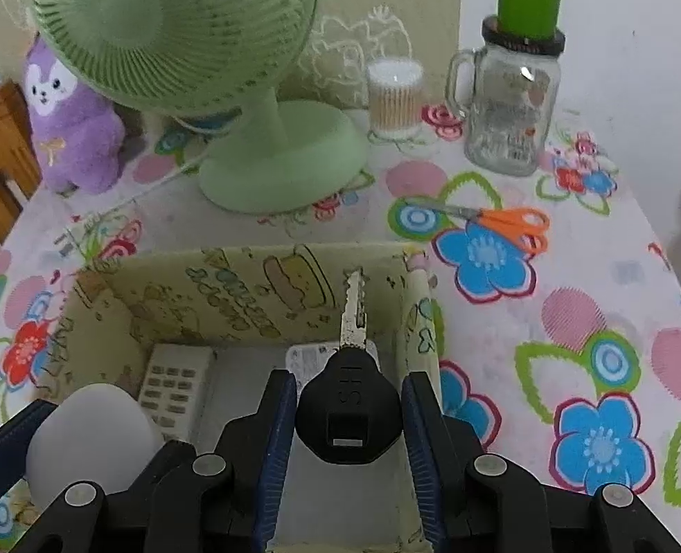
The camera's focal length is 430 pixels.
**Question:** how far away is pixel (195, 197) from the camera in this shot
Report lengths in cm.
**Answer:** About 41.1 cm

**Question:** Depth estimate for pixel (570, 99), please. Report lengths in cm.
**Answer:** About 46.4 cm

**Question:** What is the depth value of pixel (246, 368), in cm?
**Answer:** About 27.7 cm

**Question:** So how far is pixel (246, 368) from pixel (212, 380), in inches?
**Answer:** About 1.0 in

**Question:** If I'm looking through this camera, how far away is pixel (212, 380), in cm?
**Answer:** About 27.1 cm

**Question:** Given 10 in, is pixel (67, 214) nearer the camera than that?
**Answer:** No

